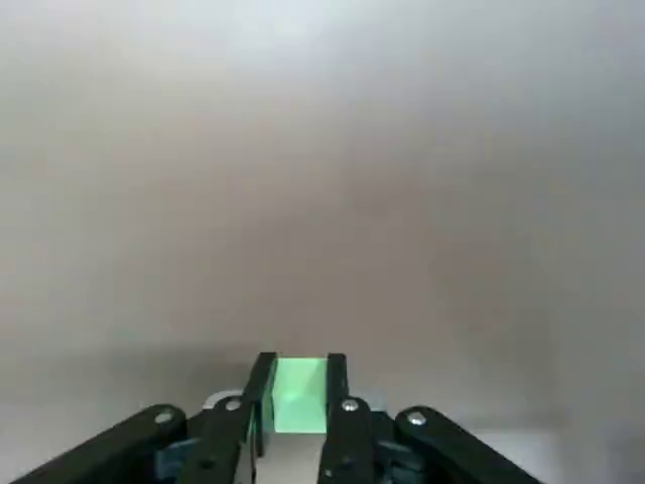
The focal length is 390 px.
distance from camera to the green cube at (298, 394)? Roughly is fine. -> 0.13 metres.
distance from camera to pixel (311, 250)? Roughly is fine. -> 0.22 metres.
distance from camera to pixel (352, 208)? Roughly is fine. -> 0.21 metres.
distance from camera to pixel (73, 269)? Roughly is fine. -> 0.26 metres.
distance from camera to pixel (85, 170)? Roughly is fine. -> 0.24 metres.
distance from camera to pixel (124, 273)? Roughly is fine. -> 0.25 metres.
